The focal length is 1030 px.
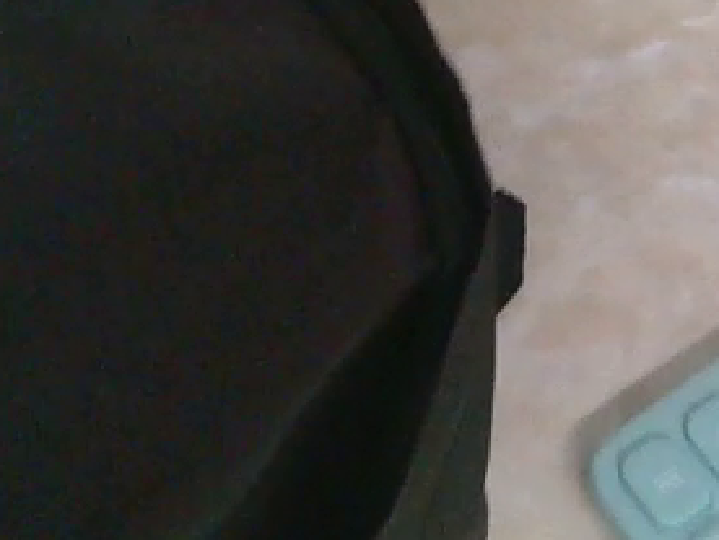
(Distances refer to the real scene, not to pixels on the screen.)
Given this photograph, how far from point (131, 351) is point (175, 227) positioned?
29mm

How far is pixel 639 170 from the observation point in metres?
0.320

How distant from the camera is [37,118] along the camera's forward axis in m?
0.241

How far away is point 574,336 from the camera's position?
299 mm

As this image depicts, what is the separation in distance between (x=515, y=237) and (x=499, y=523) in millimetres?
83

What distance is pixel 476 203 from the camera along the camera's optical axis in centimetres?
20.7

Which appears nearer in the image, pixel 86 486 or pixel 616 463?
pixel 86 486

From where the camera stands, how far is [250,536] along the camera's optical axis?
19.2 centimetres

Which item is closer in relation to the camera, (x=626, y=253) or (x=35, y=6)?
(x=35, y=6)

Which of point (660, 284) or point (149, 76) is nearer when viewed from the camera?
point (149, 76)

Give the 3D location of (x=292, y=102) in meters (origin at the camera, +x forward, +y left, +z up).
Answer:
(0.233, 0.015, 0.038)

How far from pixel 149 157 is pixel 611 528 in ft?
0.510

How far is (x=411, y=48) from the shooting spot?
0.753 feet

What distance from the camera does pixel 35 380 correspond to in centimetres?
21.5

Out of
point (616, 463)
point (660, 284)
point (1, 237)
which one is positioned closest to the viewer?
point (1, 237)

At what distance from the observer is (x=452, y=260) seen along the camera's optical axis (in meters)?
0.201

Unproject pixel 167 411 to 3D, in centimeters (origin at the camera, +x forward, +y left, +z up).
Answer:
(20.3, 3.7, -2.7)

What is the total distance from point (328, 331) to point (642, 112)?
17.8 centimetres

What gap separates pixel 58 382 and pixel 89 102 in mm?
68

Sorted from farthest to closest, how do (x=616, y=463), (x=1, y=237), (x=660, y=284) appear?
(x=660, y=284) → (x=616, y=463) → (x=1, y=237)

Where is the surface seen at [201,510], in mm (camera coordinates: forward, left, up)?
(192, 29, -44)

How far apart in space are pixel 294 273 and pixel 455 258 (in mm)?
32

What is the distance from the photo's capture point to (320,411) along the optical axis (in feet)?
0.627
